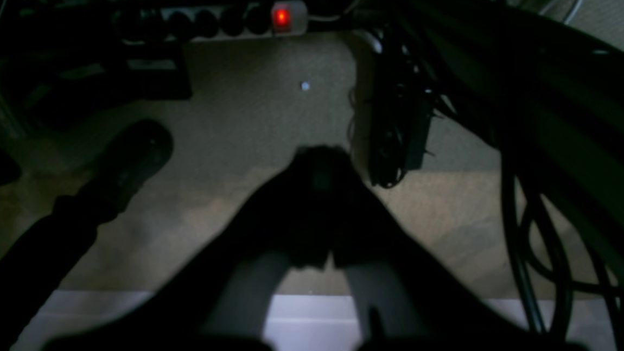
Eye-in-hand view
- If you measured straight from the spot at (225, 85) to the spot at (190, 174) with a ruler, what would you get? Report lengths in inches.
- 11.4 inches
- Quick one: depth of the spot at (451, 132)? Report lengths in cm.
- 66.5 centimetres
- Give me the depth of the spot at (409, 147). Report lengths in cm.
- 62.7 centimetres
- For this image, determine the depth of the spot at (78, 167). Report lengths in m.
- 0.831 metres
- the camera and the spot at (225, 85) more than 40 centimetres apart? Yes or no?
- Yes
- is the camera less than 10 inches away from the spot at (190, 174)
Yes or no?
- No
